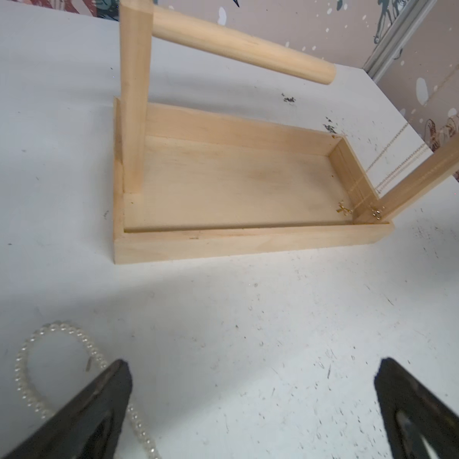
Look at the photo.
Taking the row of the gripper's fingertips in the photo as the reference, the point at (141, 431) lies below it.
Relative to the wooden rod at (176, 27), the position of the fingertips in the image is lower.
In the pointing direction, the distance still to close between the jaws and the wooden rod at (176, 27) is 11 centimetres.
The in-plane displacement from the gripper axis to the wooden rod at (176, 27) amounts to 4 centimetres to the left and 11 centimetres up.
